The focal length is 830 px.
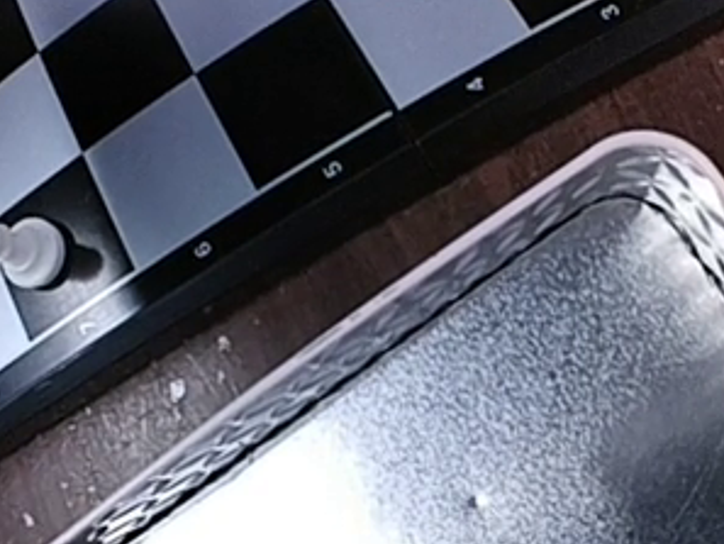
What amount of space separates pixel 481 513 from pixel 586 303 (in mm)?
48

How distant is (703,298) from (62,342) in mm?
137

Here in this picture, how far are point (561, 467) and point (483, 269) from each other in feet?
0.142

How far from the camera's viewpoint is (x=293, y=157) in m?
0.168

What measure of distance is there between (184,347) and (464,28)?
0.306 ft

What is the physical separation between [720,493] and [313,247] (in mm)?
98

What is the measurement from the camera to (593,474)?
0.520ft

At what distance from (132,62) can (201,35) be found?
0.017m

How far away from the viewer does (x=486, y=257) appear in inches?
5.74

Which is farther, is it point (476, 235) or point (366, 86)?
point (366, 86)

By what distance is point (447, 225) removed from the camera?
0.576 feet

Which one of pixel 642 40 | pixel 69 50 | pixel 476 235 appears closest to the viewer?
pixel 476 235

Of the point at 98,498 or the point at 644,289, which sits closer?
the point at 644,289

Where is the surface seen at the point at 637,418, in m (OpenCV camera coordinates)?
(0.055, 0.028, 0.158)

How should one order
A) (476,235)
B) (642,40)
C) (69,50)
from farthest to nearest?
(69,50), (642,40), (476,235)

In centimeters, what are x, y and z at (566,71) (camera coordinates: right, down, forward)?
(4.0, -4.0, 15.8)

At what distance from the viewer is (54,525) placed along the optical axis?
188 millimetres

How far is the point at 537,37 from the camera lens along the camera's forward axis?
0.160 metres

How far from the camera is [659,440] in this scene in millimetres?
156

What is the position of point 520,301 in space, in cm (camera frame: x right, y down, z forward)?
(3.2, 0.6, 16.6)

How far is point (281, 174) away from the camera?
0.551ft

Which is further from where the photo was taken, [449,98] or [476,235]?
[449,98]

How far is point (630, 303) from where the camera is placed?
6.34 inches
